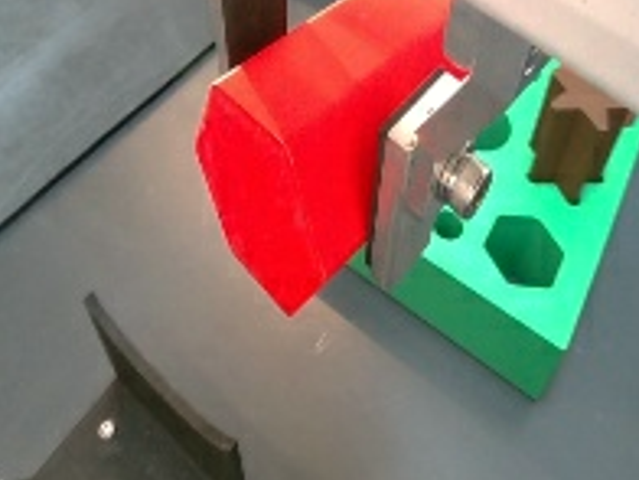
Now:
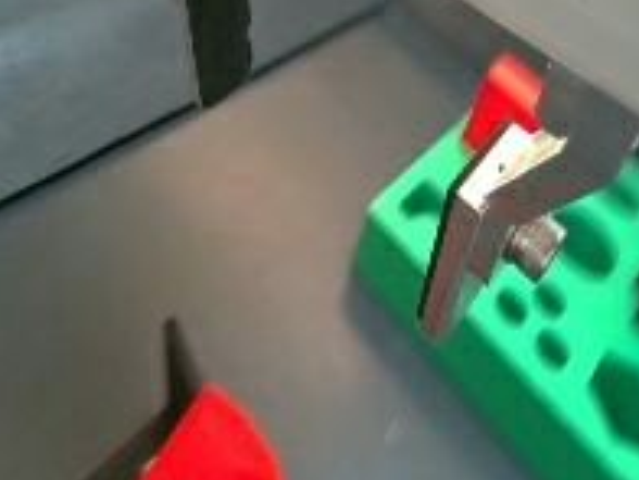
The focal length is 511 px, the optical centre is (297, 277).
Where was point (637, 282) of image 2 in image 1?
[526, 147]
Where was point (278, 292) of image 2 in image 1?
[211, 257]
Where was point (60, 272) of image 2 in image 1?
[21, 297]
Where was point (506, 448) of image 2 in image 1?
[428, 329]
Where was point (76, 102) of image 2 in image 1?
[17, 152]
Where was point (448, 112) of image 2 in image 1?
hidden
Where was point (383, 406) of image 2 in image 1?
[311, 325]
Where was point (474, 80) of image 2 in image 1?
hidden
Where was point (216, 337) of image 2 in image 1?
[159, 310]
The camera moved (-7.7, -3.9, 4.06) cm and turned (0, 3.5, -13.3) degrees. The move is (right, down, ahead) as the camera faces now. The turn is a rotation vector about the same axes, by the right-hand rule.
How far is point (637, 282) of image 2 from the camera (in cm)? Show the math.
In image 1: (526, 147)
Lens distortion: small, but non-square pixels can throw off triangulation
Estimated depth ≈ 36.6 cm
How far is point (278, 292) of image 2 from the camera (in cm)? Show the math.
In image 1: (211, 257)
Lens distortion: small
With the camera's turn undone = (211, 257) rotated by (0, -3.5, 13.3) degrees = (186, 234)
Shift in x = 186 − 278 = -92 px
Pixels from centre = 186 − 297 = -111 px
Depth = (focal length × move right − pixels from centre × move ahead) ÷ shift = (511 × (-7.7) − (-111) × 4.06) ÷ (-92) = (-3934.7 − (-450.66)) ÷ (-92) = -3484.04 ÷ (-92) = 37.9 cm
